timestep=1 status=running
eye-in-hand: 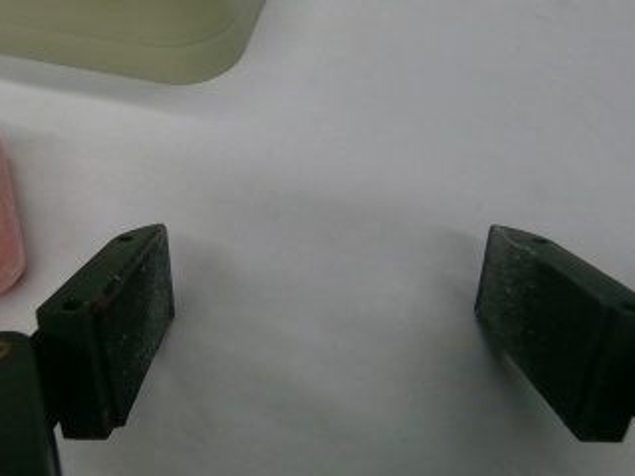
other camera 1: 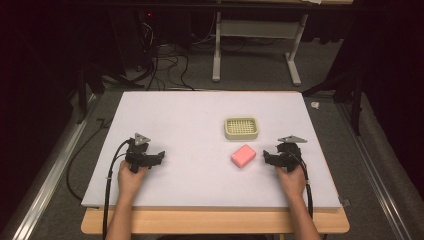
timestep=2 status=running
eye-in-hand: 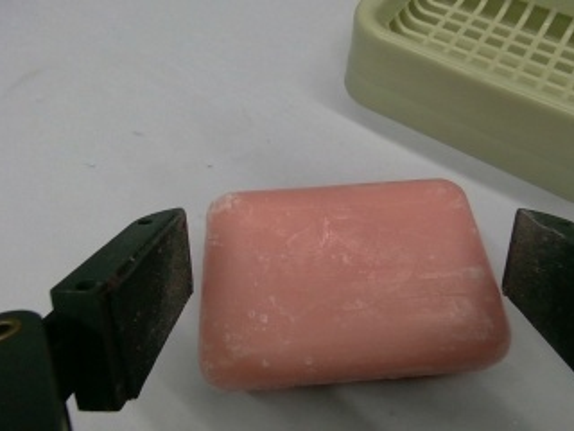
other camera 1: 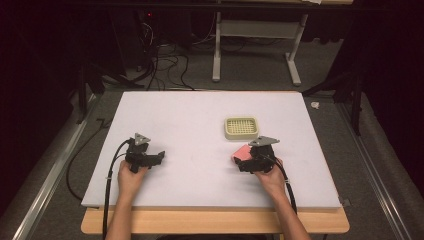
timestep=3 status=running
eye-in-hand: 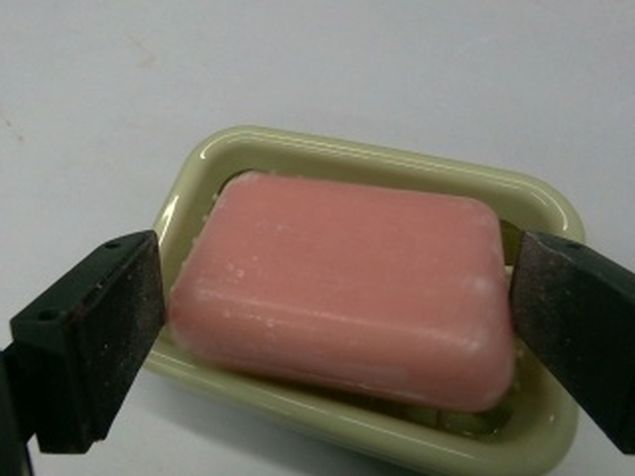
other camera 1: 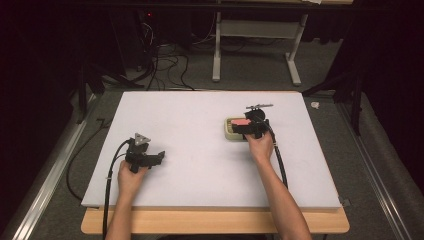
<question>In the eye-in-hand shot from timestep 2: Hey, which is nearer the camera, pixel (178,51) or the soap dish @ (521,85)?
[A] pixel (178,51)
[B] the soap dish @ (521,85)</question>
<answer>[B]</answer>
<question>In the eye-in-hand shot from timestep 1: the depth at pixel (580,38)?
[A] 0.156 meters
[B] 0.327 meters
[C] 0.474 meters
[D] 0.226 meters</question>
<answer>[A]</answer>
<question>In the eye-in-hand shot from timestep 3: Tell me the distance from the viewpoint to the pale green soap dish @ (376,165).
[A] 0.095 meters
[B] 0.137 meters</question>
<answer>[B]</answer>
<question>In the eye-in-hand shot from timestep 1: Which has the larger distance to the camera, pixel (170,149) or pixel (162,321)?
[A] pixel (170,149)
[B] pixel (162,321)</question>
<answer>[A]</answer>
